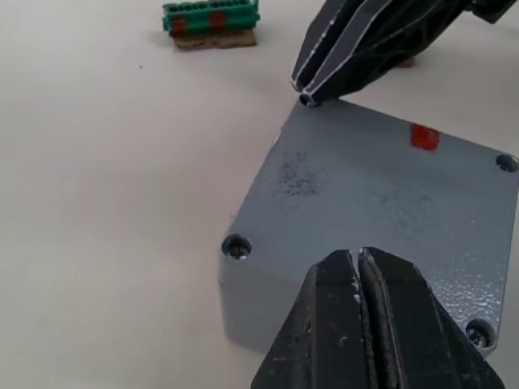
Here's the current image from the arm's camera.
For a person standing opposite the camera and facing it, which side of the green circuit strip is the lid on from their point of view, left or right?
left

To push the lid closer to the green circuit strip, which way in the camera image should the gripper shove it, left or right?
left

